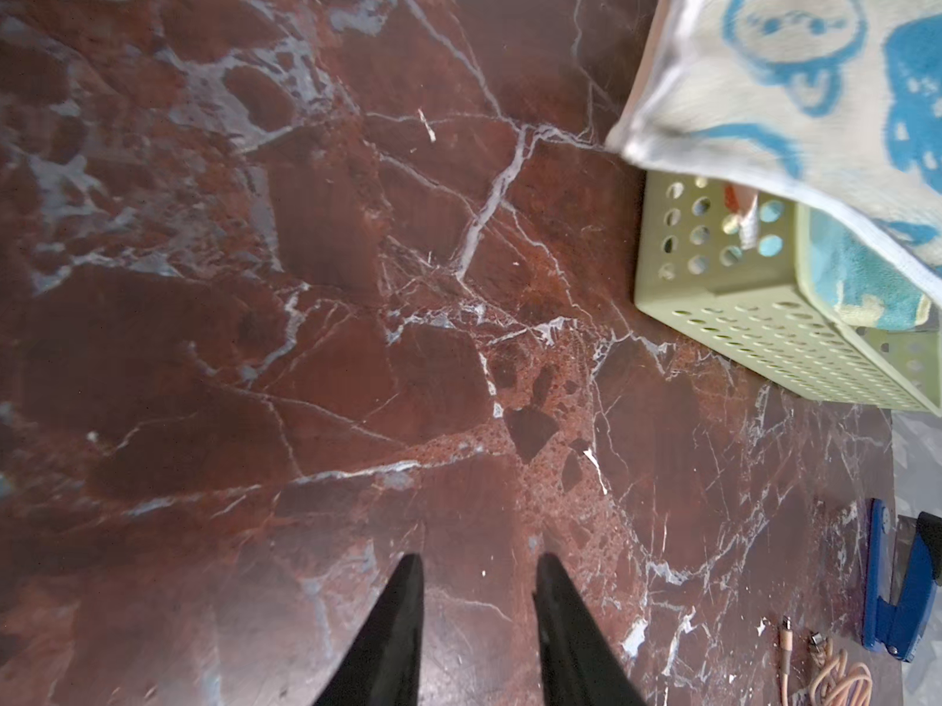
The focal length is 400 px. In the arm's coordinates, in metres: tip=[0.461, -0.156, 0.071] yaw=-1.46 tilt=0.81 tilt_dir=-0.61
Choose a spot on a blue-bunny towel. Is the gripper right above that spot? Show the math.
Blue-bunny towel: at (866, 122)
Going straight down, the gripper lands at: (385, 520)
Gap right in the picture ≈ 0.143 m
Gap up in the picture ≈ 0.136 m
Picture right, in the arm's axes = (cos(yaw), sin(yaw)) = (cos(-1.46), sin(-1.46)) = (0.111, -0.994)
Picture up, in the arm's axes = (-sin(yaw), cos(yaw)) = (0.994, 0.111)
Move = gap right × picture right + gap up × picture up = 0.143 × (0.111, -0.994) + 0.136 × (0.994, 0.111) = (0.151, -0.127) m
New position = tip + move = (0.461, -0.156) + (0.151, -0.127) = (0.612, -0.283) m
Length of the move = √(0.151² + (-0.127)²) = 0.197 m
Lined up (within 0.02 m)? 0.197 ≥ 0.02, so no
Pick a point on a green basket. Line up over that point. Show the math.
Green basket: at (775, 330)
Going straight down, the gripper lands at: (385, 520)
Gap right in the picture ≈ 0.186 m
Gap up in the picture ≈ 0.073 m
Picture right, in the arm's axes = (cos(yaw), sin(yaw)) = (cos(-1.46), sin(-1.46)) = (0.111, -0.994)
Picture up, in the arm's axes = (-sin(yaw), cos(yaw)) = (0.994, 0.111)
Move = gap right × picture right + gap up × picture up = 0.186 × (0.111, -0.994) + 0.073 × (0.994, 0.111) = (0.093, -0.177) m
New position = tip + move = (0.461, -0.156) + (0.093, -0.177) = (0.554, -0.333) m
Length of the move = √(0.093² + (-0.177)²) = 0.200 m
Lined up before the move (within 0.02 m)? 0.200 ≥ 0.02, so no
